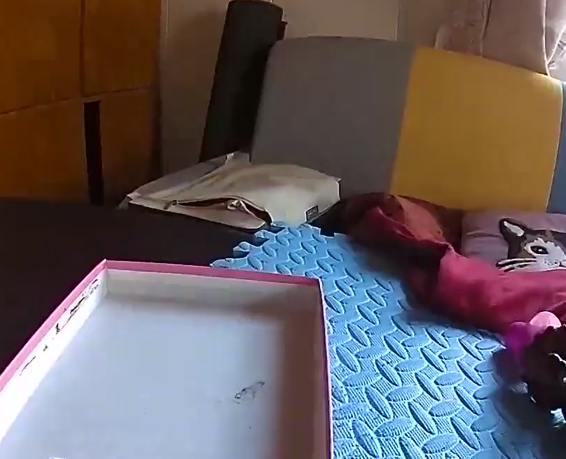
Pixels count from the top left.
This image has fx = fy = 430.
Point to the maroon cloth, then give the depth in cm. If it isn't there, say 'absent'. column 543, row 295, 37 centimeters
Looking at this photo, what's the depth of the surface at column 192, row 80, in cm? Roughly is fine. The surface at column 192, row 80 sits about 145 centimeters away.
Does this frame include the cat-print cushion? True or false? True.
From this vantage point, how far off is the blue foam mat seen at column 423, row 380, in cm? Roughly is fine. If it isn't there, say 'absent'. Roughly 29 centimeters from the viewpoint.
